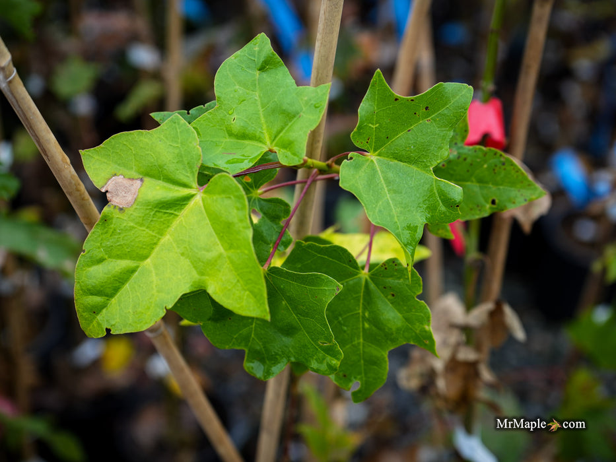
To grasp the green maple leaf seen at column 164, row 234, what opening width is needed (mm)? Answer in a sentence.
My estimate is 71 millimeters.
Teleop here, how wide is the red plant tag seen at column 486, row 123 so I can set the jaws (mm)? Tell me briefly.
Just about 24 millimeters.
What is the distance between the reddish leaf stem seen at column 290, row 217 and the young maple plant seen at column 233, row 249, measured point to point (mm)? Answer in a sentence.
It comes to 42 millimeters.
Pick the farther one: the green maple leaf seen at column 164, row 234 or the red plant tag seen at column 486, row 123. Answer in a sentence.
I think the red plant tag.
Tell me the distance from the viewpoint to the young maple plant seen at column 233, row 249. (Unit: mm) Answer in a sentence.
The camera is 256 millimeters from the young maple plant seen at column 233, row 249.
